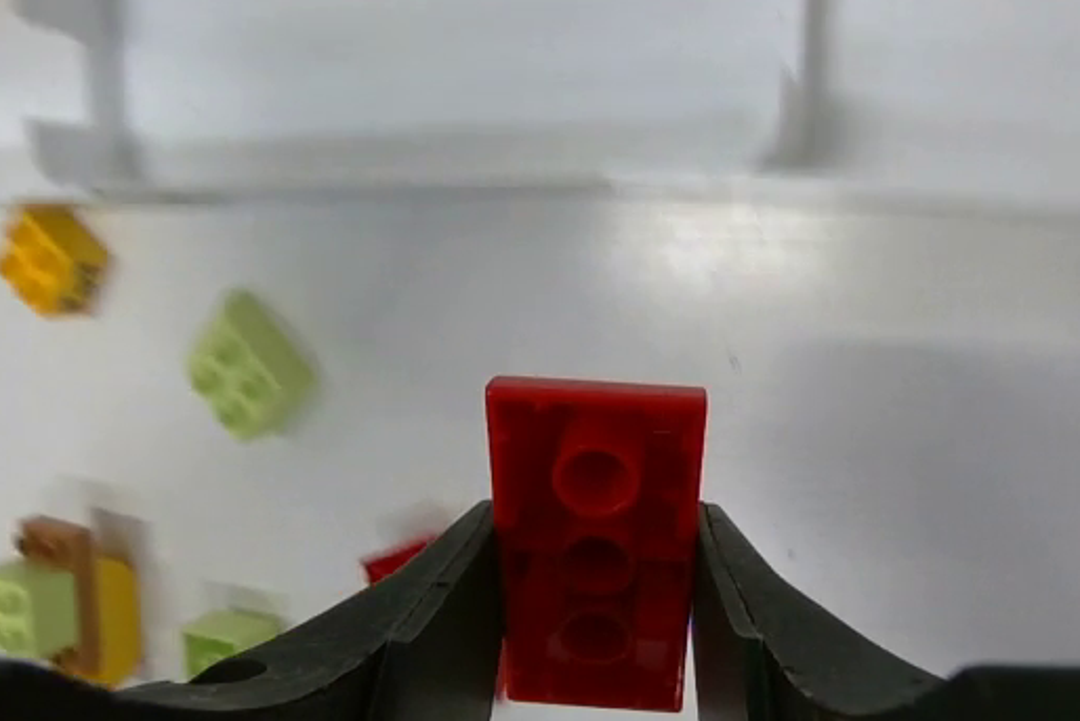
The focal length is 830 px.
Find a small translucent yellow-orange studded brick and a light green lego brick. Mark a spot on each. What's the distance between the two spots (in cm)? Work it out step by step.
Small translucent yellow-orange studded brick: pixel (53, 263), depth ≈ 32.0 cm
Light green lego brick: pixel (255, 379), depth ≈ 29.0 cm
Difference across the image ≈ 10.5 cm
Depth difference = 32.0 - 29.0 = 3.0 cm
Straight-line distance = √(difference across the image² + depth difference²) = √(10.5² + 3.0²) = 10.9 cm
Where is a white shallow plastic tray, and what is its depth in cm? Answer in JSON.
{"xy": [1028, 64], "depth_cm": 20.6}
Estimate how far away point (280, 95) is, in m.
0.286
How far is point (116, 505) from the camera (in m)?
0.359
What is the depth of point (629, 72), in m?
0.241
